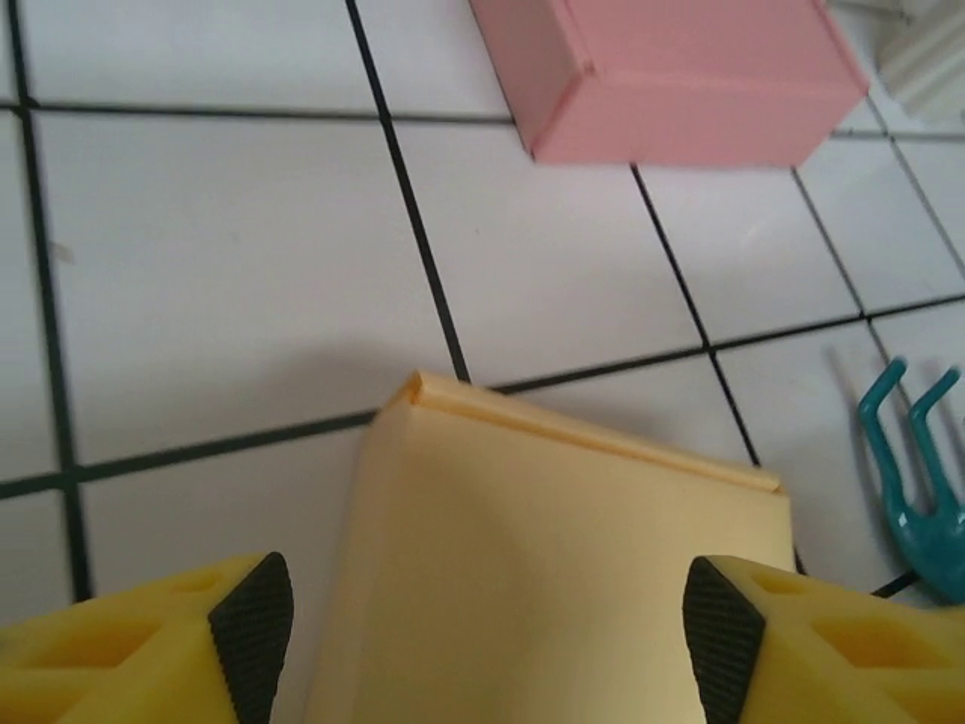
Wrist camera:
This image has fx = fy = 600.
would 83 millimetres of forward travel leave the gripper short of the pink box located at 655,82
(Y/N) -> Y
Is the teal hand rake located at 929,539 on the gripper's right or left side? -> right
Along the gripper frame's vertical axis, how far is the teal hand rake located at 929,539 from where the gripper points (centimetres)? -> 8.1 down
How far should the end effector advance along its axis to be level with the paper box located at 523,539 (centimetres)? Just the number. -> 3.3
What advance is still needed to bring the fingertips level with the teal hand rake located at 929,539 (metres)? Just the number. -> 0.098
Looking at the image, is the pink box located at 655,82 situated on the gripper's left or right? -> right
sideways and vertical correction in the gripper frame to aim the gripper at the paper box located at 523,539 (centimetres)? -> 0.8 right, 2.1 down
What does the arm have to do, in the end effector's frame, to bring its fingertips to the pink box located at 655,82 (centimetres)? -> 5.6 right, 6.9 up, 15.1 forward
